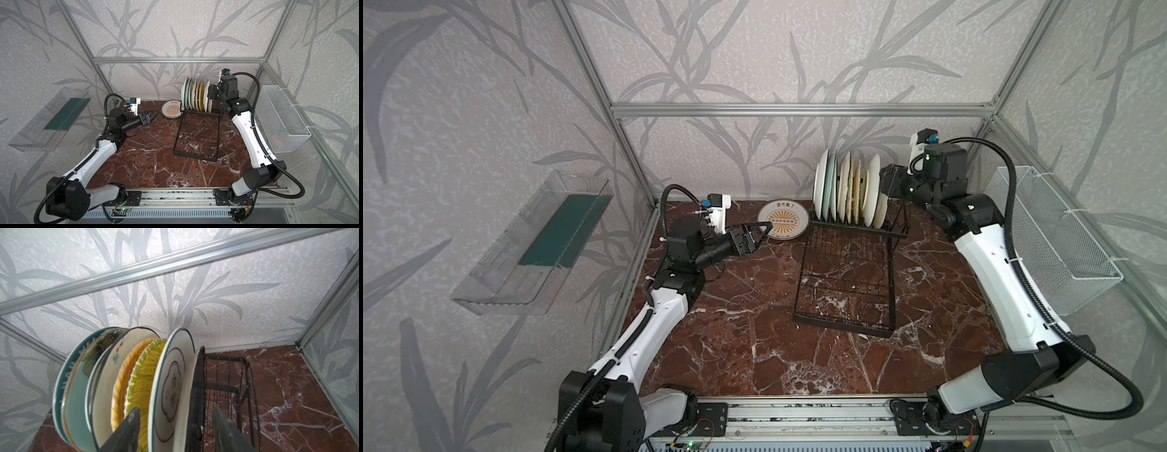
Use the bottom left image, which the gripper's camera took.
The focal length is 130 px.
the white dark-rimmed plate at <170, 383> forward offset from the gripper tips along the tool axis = 8.8 centimetres.
